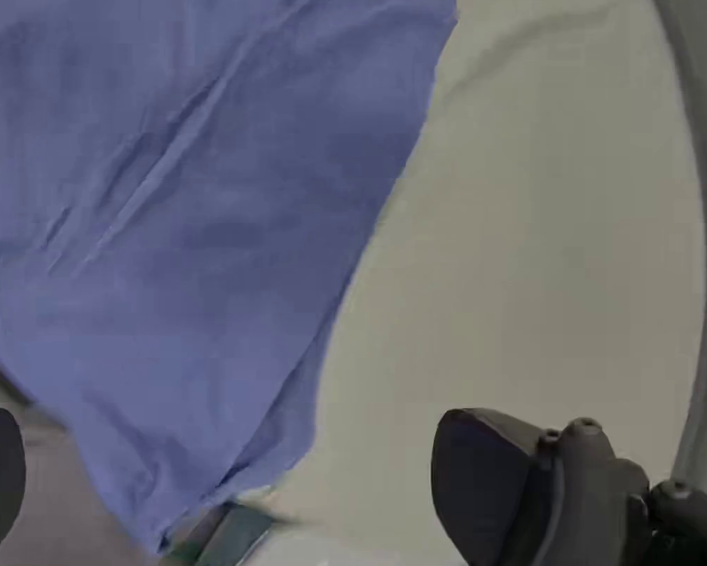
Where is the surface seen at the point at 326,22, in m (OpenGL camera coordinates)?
(-0.010, 0.199, -0.267)

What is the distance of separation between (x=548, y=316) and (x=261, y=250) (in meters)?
0.243

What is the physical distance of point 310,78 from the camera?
10.05 inches

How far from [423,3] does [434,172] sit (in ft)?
0.572

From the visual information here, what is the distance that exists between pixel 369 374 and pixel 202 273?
0.122 m

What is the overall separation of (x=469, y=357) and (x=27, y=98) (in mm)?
351

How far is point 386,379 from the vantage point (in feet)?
0.853

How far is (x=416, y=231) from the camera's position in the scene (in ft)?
0.903

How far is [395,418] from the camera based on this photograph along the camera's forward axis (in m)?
0.263

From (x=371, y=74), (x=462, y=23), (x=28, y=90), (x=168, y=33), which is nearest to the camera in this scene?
(x=28, y=90)

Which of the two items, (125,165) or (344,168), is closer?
(125,165)

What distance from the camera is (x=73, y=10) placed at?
0.616 feet

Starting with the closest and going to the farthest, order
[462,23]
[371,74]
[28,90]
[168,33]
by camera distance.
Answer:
[28,90], [168,33], [371,74], [462,23]

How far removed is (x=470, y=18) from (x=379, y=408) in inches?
14.15

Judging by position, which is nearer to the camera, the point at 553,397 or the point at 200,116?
the point at 200,116

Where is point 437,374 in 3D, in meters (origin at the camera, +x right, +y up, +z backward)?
(0.060, -0.063, -0.274)

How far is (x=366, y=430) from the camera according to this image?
0.835 ft

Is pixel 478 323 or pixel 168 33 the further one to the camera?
pixel 478 323

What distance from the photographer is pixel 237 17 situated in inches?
9.40

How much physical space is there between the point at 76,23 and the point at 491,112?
344mm

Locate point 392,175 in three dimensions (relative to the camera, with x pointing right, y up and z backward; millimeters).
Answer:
(29, 73, -272)

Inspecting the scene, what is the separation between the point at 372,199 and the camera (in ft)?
0.869

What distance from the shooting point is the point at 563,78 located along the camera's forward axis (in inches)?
15.10
